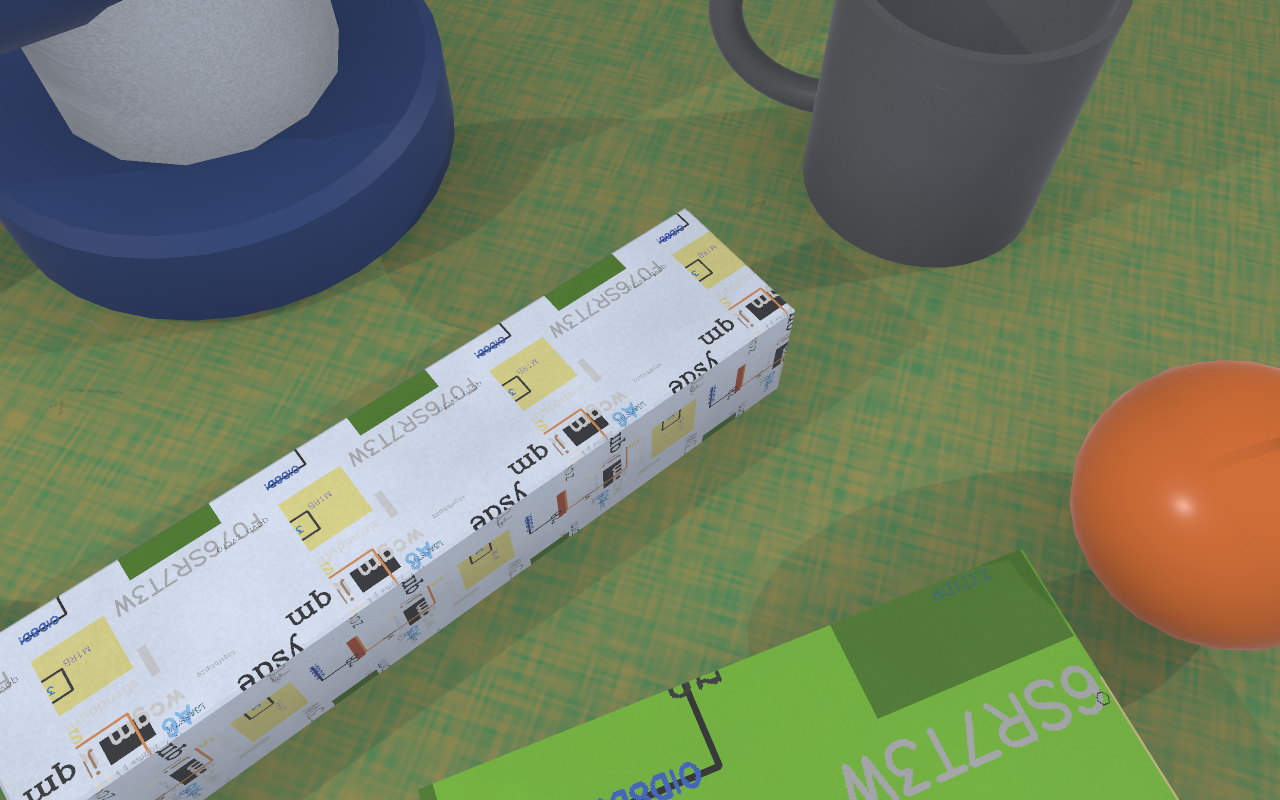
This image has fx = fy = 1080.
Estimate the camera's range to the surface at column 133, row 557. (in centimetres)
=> 22
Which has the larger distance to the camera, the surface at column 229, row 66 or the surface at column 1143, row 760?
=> surface at column 229, row 66
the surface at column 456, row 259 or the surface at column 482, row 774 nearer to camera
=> surface at column 482, row 774
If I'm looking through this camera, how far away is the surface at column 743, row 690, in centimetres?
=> 21
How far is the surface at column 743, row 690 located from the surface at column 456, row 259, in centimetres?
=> 16
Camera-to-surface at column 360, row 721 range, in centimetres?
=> 24
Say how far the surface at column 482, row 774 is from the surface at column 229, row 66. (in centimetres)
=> 18
